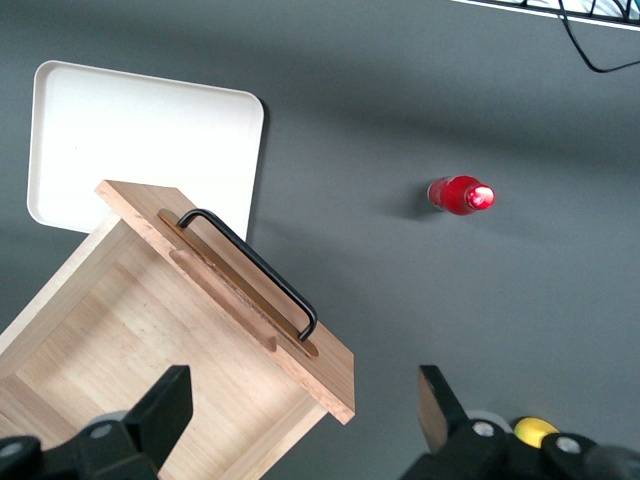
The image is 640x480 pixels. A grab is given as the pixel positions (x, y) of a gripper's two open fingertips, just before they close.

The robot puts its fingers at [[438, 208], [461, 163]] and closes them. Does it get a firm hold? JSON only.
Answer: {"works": false, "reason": "misses"}

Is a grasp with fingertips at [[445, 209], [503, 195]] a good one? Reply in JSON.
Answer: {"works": true}

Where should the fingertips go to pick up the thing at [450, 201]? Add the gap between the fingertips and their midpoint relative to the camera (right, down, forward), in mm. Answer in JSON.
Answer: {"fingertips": [[454, 222], [486, 167]], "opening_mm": 72, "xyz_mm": [170, -52, 448]}

